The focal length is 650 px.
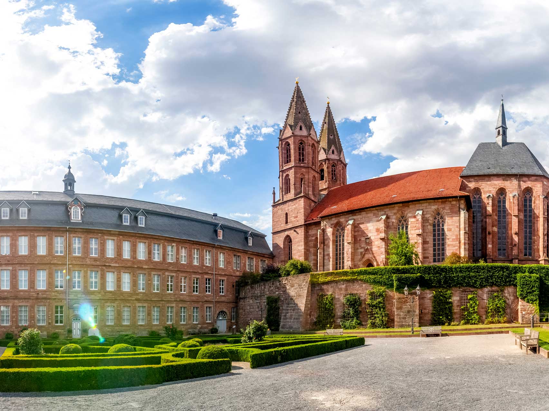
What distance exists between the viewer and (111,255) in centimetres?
4954

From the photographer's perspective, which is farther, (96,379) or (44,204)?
(44,204)

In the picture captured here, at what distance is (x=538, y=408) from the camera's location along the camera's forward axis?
15.4 meters

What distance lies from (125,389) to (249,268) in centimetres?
4476

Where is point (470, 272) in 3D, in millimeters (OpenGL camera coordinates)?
(14346, -4953, -48248)

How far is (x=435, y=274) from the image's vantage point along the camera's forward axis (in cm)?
4866

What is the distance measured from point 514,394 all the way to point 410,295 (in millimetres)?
30786

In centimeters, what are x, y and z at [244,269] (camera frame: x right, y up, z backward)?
(-291, -616, -6253)

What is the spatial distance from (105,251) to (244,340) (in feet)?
66.6

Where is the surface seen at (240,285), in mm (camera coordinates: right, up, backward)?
(-3178, -7433, -60017)

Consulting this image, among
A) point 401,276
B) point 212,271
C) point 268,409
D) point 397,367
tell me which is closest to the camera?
point 268,409

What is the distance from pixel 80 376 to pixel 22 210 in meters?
31.9

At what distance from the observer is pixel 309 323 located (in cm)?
5129

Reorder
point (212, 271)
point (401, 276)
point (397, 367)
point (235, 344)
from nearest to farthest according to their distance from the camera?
point (397, 367) → point (235, 344) → point (401, 276) → point (212, 271)

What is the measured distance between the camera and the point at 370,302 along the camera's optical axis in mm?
48452

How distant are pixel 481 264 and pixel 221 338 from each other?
74.3 ft

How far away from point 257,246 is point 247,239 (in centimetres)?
243

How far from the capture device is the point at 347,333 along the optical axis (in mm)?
44430

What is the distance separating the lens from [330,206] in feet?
224

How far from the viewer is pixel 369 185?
66902 mm

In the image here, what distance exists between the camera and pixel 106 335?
48.0 metres

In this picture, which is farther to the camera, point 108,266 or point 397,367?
point 108,266

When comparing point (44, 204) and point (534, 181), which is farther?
point (534, 181)
